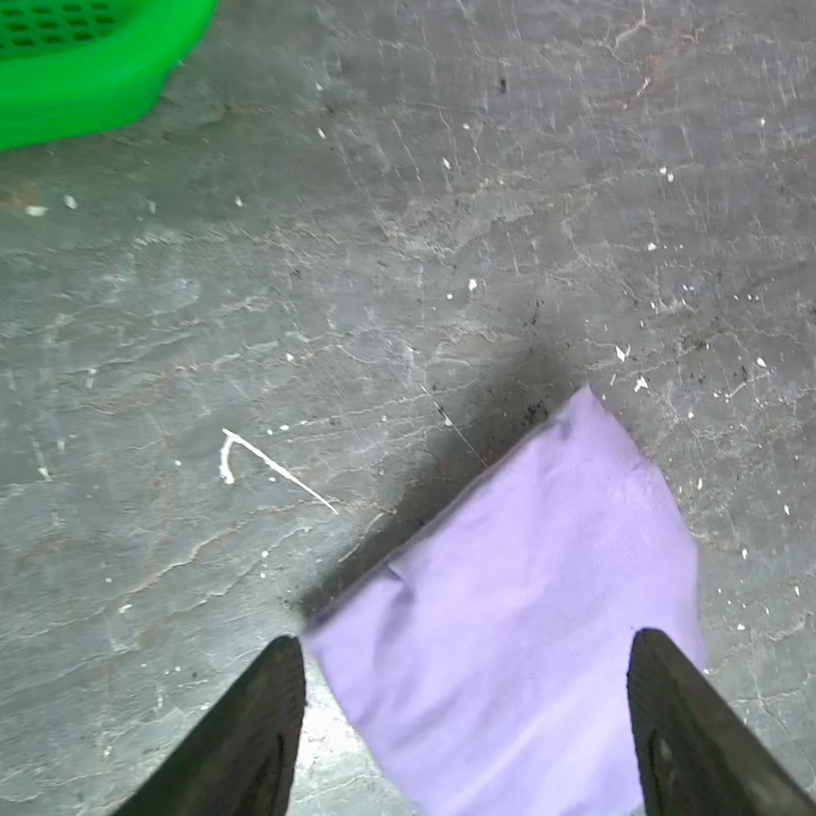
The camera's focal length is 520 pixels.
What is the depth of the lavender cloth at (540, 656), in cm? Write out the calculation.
True span ≈ 18.7 cm
Endpoints: (394, 783), (686, 530)
Span in the image = √((686 - 394)² + (783 - 530)²) = 386 px
Depth = focal length × true span / span in the image = 520 × 18.7 / 386 = 25.2 cm
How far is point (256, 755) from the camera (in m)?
0.079
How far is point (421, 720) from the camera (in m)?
0.246
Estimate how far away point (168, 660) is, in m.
0.246
